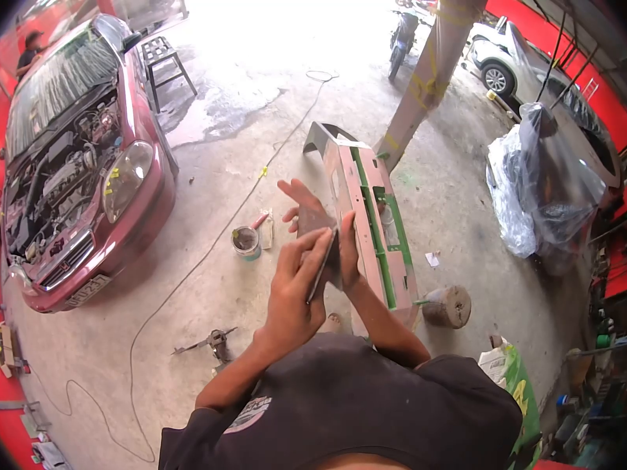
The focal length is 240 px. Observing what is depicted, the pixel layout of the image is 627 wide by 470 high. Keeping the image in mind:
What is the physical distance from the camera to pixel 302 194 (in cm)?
34.4

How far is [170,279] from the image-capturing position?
4.906 ft

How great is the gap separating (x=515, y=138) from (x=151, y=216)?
173.91 inches

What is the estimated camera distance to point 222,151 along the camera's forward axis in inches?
74.10

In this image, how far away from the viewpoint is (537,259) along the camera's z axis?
7.863 feet

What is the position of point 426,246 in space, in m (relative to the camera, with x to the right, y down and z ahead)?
(0.912, 0.086, 1.807)

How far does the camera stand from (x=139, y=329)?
4.277 feet

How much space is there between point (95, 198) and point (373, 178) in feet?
4.720

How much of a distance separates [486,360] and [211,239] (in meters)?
1.937

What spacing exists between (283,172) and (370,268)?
1.230 meters

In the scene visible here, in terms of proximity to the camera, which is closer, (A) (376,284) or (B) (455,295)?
(A) (376,284)

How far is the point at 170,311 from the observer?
4.591 feet

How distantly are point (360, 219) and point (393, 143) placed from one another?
48.9 centimetres

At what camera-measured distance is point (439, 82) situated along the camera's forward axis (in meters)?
0.727

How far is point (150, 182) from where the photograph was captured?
1.088 m

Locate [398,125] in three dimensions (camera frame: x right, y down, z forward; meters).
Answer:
(0.407, -0.525, 1.026)

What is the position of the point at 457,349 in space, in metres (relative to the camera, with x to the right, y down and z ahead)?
(1.110, 0.872, 1.462)

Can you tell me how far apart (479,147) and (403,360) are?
3.717 metres

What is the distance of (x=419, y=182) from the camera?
2106 millimetres
